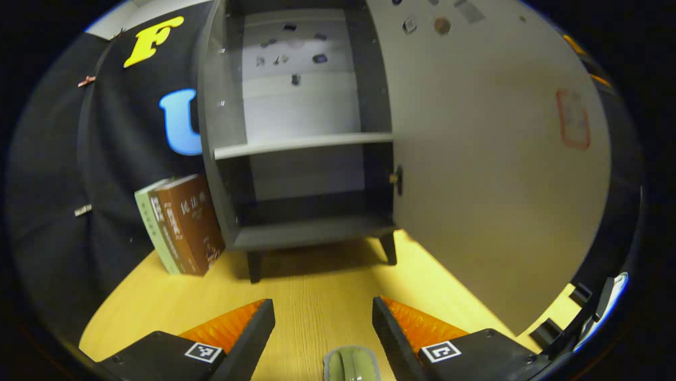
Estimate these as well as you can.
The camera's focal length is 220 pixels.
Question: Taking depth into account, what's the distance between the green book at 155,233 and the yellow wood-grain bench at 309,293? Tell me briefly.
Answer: Just about 41.7 centimetres.

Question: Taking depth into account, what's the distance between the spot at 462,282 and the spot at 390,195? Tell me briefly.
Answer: Just about 26.9 centimetres.

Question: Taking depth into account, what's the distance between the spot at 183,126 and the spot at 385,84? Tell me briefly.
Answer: Just about 74.8 centimetres.

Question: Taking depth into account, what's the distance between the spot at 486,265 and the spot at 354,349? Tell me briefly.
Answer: Just about 23.5 centimetres.

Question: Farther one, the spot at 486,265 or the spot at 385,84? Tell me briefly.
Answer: The spot at 385,84 is more distant.

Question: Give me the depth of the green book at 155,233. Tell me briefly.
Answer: The depth is 38.1 centimetres.

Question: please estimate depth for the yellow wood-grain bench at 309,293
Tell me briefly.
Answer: 38.8 centimetres or so.

